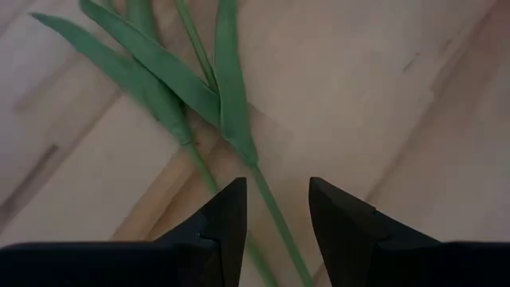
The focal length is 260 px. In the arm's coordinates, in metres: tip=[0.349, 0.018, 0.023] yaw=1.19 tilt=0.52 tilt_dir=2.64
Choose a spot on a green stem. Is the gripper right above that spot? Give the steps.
Green stem: pixel (284, 230)
Going straight down, the gripper lands at: (273, 190)
Error right in the image: about 0.006 m
Error up in the image: about -0.020 m
Image right, in the arm's axes = (cos(yaw), sin(yaw)) = (cos(1.19), sin(1.19)) = (0.372, 0.928)
Image up, in the arm's axes = (-sin(yaw), cos(yaw)) = (-0.928, 0.372)
Move = error right * image right + error up * image up = 0.006 * (0.372, 0.928) + (-0.020) * (-0.928, 0.372) = (0.021, -0.002) m
Target = tip + move = (0.349, 0.018) + (0.021, -0.002) = (0.370, 0.016) m
Length of the move = sqrt(0.021^2 + (-0.002)^2) = 0.021 m
Lined up (within 0.02 m)? 0.021 >= 0.02, so no
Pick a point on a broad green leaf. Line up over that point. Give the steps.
Broad green leaf: pixel (162, 63)
Going straight down, the gripper lands at: (273, 190)
Error right in the image: about -0.057 m
Error up in the image: about 0.063 m
Image right, in the arm's axes = (cos(yaw), sin(yaw)) = (cos(1.19), sin(1.19)) = (0.372, 0.928)
Image up, in the arm's axes = (-sin(yaw), cos(yaw)) = (-0.928, 0.372)
Move = error right * image right + error up * image up = -0.057 * (0.372, 0.928) + 0.063 * (-0.928, 0.372) = (-0.080, -0.029) m
Target = tip + move = (0.349, 0.018) + (-0.080, -0.029) = (0.269, -0.011) m
Length of the move = sqrt((-0.080)^2 + (-0.029)^2) = 0.085 m
Lined up before moving (within 0.02 m)? 0.085 >= 0.02, so no
